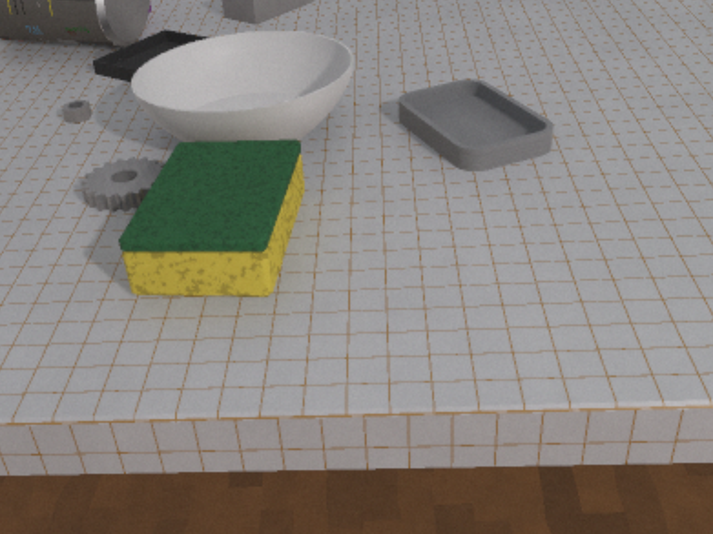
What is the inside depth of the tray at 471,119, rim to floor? ~0.9 centimeters
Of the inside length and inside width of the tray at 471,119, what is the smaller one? ~4.9 centimeters
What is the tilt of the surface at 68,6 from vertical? ~8 degrees
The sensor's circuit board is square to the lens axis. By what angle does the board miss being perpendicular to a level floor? ~32 degrees
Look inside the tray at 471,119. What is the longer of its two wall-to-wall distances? ~8.2 centimeters
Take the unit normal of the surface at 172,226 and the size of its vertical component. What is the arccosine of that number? ~0 degrees
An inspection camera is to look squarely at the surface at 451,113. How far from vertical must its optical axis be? ~0 degrees
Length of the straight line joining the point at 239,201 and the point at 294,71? ~18.7 centimeters
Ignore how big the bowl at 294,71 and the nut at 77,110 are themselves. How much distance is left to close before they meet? ~5.5 centimeters
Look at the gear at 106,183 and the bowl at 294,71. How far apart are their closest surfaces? ~1.7 centimeters
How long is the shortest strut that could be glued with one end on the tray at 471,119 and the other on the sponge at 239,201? ~7.8 centimeters
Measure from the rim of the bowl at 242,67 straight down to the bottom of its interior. ~3.1 centimeters
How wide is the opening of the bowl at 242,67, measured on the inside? ~12.2 centimeters
